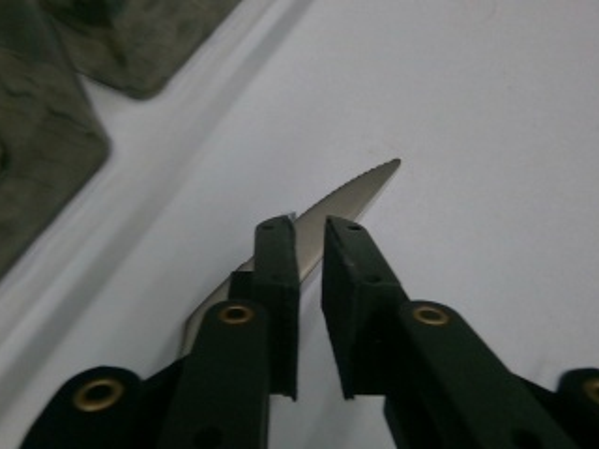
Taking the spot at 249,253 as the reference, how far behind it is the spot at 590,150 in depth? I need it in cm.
The spot at 590,150 sits 2.8 cm further back.
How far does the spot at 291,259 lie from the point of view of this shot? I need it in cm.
Its depth is about 8.6 cm.
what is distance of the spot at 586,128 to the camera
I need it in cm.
17.2 cm or so.
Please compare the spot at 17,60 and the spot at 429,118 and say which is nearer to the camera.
The spot at 17,60 is closer to the camera.
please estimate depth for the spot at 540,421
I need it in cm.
The spot at 540,421 sits about 5.0 cm away.
